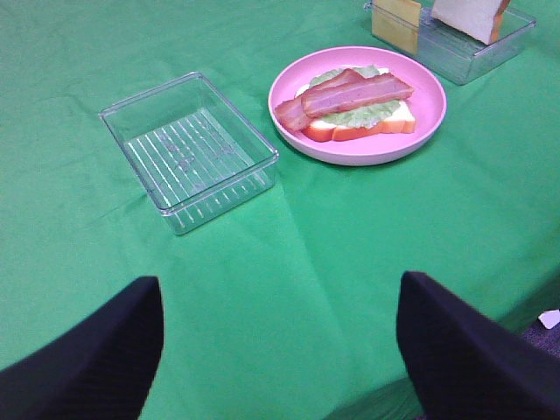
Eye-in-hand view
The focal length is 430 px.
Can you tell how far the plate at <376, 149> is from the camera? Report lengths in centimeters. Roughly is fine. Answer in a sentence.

Seen from the camera, the plate at <376, 149> lies at a depth of 50 centimeters.

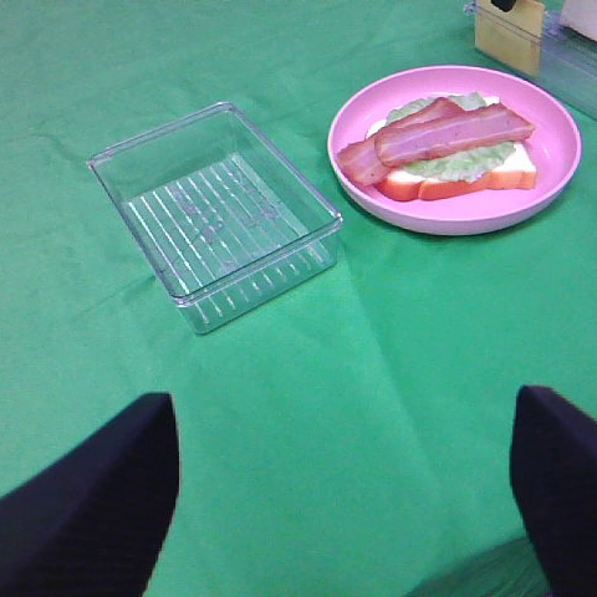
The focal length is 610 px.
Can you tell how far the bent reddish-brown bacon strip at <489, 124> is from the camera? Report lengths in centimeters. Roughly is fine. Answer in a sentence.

Seen from the camera, the bent reddish-brown bacon strip at <489, 124> lies at a depth of 53 centimeters.

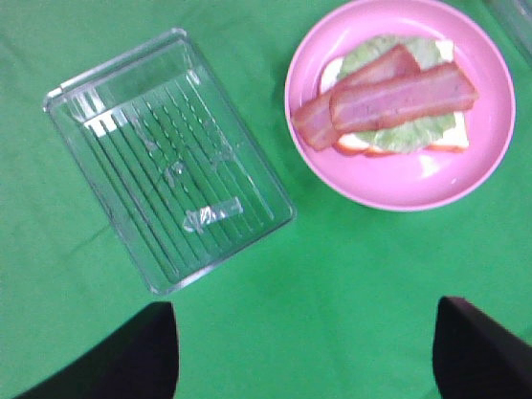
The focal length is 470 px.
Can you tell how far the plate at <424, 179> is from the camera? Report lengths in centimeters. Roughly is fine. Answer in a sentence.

Seen from the camera, the plate at <424, 179> lies at a depth of 45 centimeters.

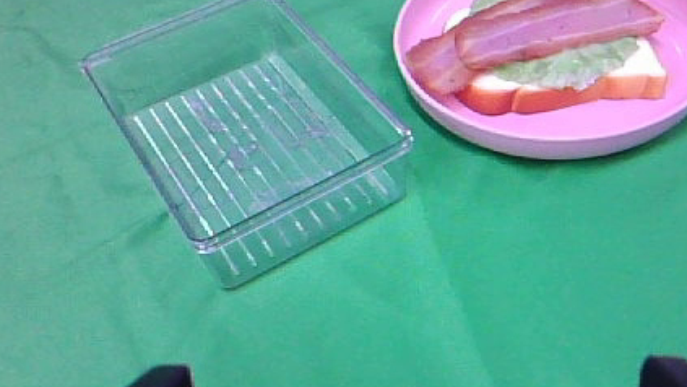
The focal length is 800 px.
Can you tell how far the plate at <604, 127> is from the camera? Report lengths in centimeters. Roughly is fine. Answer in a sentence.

Seen from the camera, the plate at <604, 127> lies at a depth of 50 centimeters.

